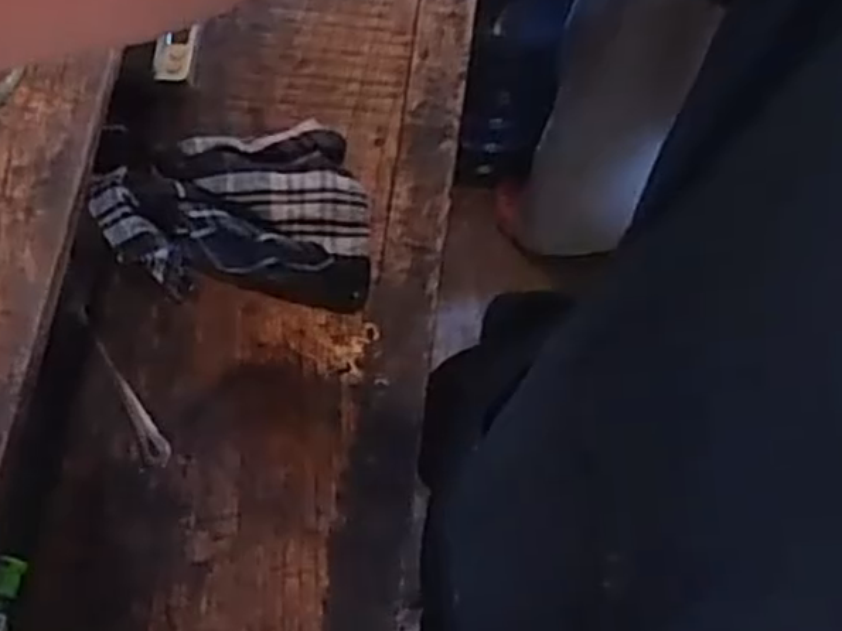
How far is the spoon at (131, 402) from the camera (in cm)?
64.0
